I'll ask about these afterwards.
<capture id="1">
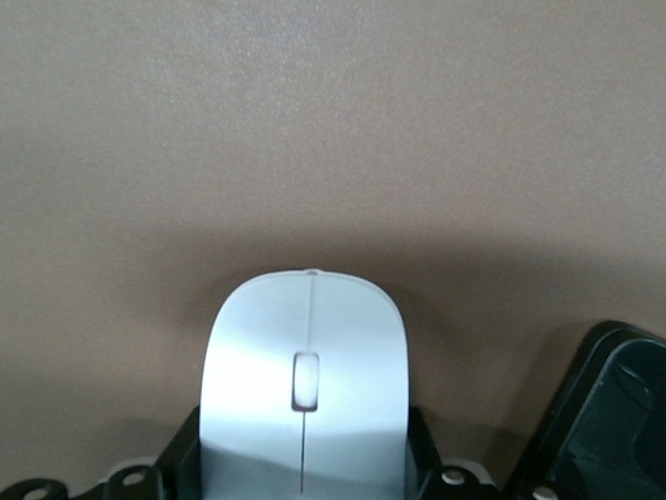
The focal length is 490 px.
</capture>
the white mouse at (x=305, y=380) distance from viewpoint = 0.127 m
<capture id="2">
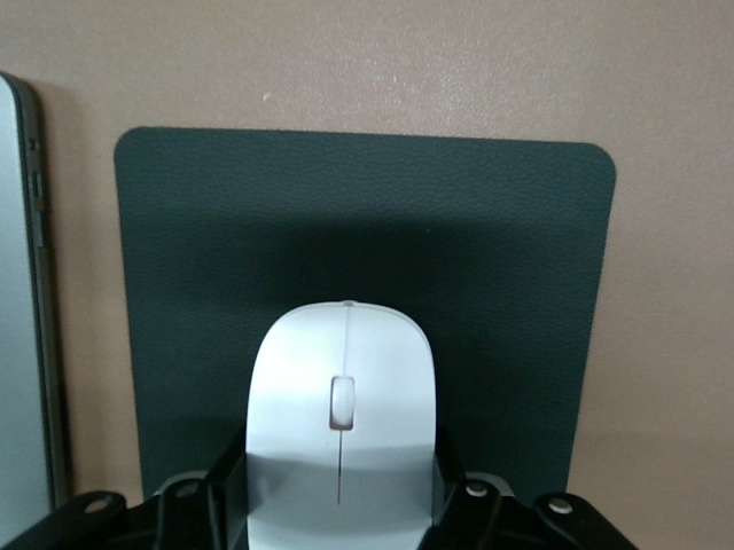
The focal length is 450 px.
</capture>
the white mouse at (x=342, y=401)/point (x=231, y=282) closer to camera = the white mouse at (x=342, y=401)
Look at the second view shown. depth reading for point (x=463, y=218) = 0.141 m
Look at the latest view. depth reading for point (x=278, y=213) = 0.143 m
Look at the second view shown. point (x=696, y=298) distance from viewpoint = 0.147 m
